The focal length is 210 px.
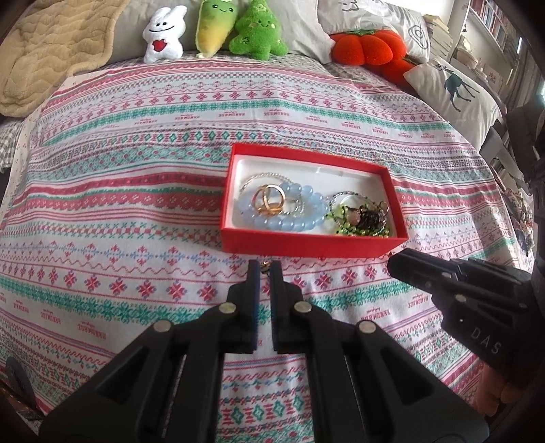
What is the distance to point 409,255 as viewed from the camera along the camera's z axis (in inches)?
4.73

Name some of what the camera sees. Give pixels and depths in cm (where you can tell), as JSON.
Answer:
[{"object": "orange pumpkin cushion", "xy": [368, 44]}, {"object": "beige blanket", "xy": [51, 44]}, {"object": "deer-print pillow", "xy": [456, 89]}, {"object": "blue bead bracelet", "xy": [299, 218]}, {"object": "red jewelry box", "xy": [307, 246], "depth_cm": 18.3}]

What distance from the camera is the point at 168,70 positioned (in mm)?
309

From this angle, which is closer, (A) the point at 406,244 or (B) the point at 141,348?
(B) the point at 141,348

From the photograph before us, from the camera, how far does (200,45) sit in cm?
39.9

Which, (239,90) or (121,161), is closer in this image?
(121,161)

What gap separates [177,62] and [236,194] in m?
0.366

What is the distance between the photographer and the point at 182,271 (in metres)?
0.175

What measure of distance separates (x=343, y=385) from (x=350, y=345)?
0.024 meters

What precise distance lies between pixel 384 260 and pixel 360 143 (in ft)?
0.696

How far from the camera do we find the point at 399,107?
367 mm

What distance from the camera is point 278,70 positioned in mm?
354

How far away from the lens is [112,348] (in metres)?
0.121

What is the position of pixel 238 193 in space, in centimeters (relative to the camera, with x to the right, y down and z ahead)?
(-2.2, -1.9, 18.9)

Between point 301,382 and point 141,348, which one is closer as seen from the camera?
point 141,348

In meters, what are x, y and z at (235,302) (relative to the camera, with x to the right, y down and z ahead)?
(-0.012, 0.038, 0.085)

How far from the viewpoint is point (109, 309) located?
0.133 m

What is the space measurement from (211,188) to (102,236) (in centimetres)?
13.4
